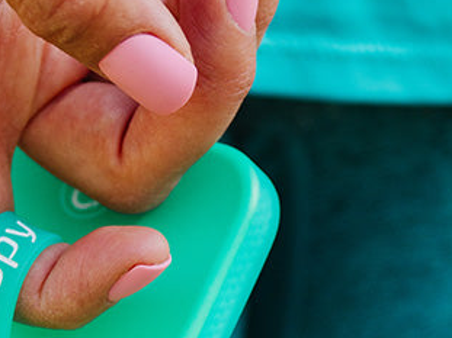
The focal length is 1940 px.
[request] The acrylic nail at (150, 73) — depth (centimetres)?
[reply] roughly 32.7 cm
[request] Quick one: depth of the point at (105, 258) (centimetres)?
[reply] roughly 34.7 cm
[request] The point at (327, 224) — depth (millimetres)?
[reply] roughly 415 mm
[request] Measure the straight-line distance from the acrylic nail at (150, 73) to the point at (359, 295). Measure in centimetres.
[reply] roughly 11.2 cm
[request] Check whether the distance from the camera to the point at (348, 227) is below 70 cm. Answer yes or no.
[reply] yes
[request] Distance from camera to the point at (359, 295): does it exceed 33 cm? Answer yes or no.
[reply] yes
